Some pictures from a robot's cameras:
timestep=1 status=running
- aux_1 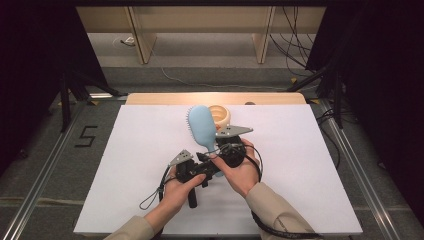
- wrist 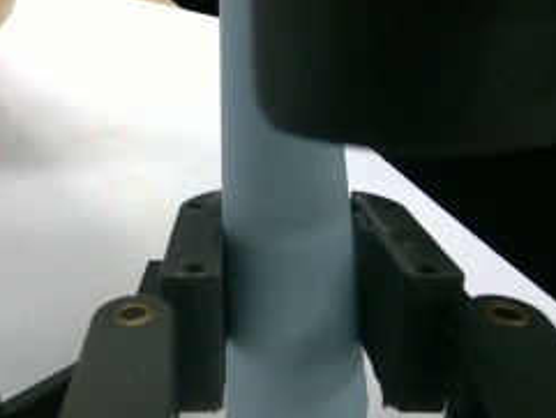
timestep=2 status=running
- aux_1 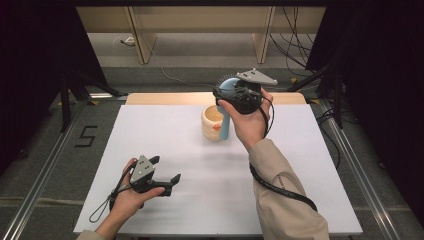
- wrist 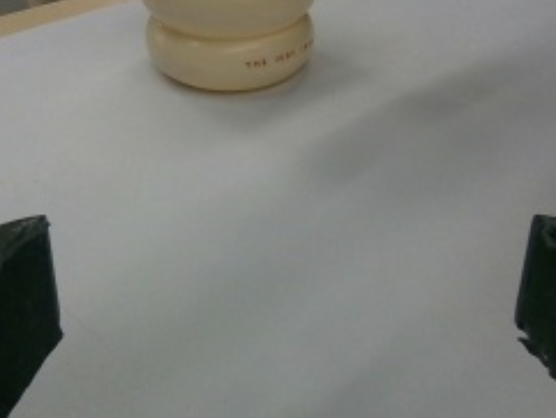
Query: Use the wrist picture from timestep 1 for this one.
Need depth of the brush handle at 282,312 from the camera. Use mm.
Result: 88 mm
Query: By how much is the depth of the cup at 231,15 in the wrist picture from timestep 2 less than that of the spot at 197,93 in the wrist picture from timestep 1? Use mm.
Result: 104 mm
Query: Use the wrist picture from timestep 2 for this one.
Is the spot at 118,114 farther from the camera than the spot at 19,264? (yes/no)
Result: yes
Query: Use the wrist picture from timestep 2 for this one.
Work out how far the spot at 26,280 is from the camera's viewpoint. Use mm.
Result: 79 mm
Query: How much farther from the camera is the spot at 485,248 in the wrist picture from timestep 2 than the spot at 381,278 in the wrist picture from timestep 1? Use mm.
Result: 127 mm
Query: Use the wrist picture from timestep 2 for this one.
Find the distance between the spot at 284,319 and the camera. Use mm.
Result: 183 mm
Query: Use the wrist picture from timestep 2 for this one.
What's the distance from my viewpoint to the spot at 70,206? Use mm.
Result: 220 mm
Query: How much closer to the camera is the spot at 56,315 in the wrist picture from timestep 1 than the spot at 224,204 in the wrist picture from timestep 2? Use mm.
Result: 64 mm
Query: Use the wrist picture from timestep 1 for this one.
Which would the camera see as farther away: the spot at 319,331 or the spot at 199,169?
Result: the spot at 199,169
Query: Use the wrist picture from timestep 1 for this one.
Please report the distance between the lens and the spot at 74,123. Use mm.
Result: 248 mm
